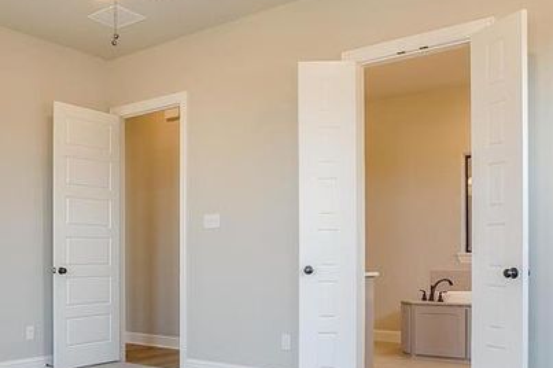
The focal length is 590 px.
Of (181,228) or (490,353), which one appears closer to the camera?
(490,353)

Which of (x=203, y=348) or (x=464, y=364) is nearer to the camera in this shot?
(x=203, y=348)

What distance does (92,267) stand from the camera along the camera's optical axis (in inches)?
206

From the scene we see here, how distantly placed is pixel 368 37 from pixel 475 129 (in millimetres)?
1055

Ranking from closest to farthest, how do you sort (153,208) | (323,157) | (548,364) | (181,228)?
(548,364)
(323,157)
(181,228)
(153,208)

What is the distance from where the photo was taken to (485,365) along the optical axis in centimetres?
376

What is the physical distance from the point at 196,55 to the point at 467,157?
12.3 feet

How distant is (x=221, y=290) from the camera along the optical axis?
4952mm

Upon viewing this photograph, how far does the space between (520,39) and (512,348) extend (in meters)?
1.70

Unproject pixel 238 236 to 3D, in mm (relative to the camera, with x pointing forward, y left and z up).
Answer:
(4946, 335, -445)

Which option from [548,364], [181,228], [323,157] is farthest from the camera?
[181,228]

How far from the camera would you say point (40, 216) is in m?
5.01

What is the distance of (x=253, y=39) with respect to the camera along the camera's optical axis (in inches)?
201

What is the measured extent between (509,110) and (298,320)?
1904 millimetres

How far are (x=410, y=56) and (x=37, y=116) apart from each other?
307 centimetres

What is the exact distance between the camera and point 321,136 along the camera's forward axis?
14.6 feet

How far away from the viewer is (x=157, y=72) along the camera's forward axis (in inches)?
221

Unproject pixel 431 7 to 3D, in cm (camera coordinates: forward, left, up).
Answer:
(440, -95, 112)

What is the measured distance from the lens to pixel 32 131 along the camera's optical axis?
5.04m

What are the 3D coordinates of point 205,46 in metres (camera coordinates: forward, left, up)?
(5.34, 0.66, 1.18)

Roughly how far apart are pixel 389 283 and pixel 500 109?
13.9 ft

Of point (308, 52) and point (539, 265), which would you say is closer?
point (539, 265)

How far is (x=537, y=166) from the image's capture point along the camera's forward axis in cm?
391
